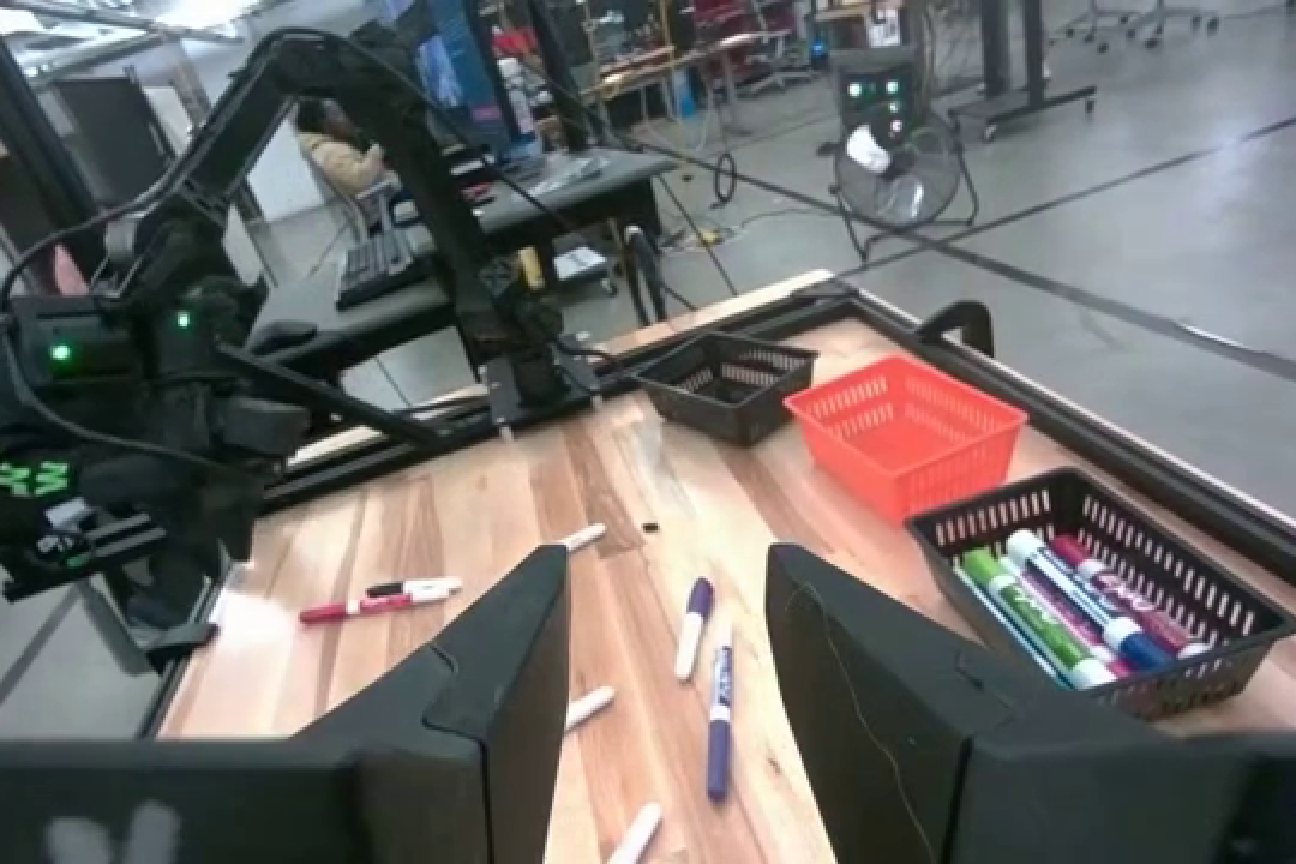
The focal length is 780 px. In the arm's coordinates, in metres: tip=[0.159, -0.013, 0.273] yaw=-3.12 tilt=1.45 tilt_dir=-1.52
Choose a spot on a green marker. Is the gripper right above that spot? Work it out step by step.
Green marker: pixel (1062, 649)
Where the gripper would land: below the picture
Offset right in the picture ≈ 0.175 m
Offset up in the picture ≈ 0.213 m
Picture right, in the arm's axes = (cos(yaw), sin(yaw)) = (cos(-3.12), sin(-3.12)) = (-1.000, -0.022)
Picture up, in the arm's axes = (-sin(yaw), cos(yaw)) = (0.022, -1.000)
Move = offset right × picture right + offset up × picture up = 0.175 × (-1.000, -0.022) + 0.213 × (0.022, -1.000) = (-0.170, -0.217) m
New position = tip + move = (0.159, -0.013) + (-0.170, -0.217) = (-0.011, -0.230) m
Length of the move = √((-0.170)² + (-0.217)²) = 0.276 m
Lined up (within 0.02 m)? 0.276 ≥ 0.02, so no
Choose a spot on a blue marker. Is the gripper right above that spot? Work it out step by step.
Blue marker: pixel (721, 711)
Where the gripper would land: below the picture
Offset right in the picture ≈ -0.003 m
Offset up in the picture ≈ 0.235 m
Picture right, in the arm's axes = (cos(yaw), sin(yaw)) = (cos(-3.12), sin(-3.12)) = (-1.000, -0.022)
Picture up, in the arm's axes = (-sin(yaw), cos(yaw)) = (0.022, -1.000)
Move = offset right × picture right + offset up × picture up = -0.003 × (-1.000, -0.022) + 0.235 × (0.022, -1.000) = (0.008, -0.235) m
New position = tip + move = (0.159, -0.013) + (0.008, -0.235) = (0.167, -0.248) m
Length of the move = √(0.008² + (-0.235)²) = 0.235 m
Lined up (within 0.02 m)? 0.235 ≥ 0.02, so no
